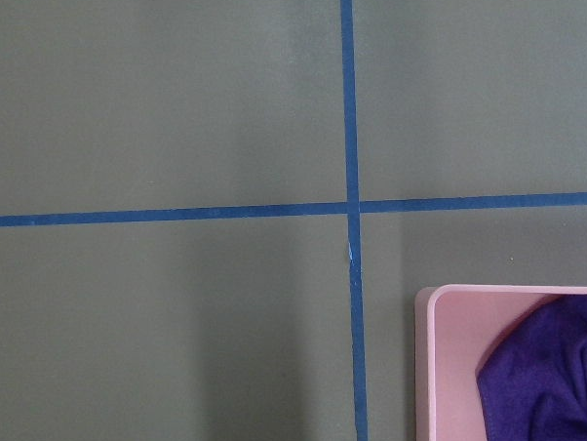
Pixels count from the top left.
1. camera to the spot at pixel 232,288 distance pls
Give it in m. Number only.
0.391
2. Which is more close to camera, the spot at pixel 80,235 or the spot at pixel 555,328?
spot at pixel 555,328
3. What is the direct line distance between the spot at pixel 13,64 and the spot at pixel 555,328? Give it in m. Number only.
0.525
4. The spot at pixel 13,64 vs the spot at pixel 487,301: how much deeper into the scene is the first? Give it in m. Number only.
0.057
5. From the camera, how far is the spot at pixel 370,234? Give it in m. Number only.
0.382
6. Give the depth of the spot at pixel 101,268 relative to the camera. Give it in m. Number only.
0.403
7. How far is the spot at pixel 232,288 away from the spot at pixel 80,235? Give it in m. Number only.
0.147
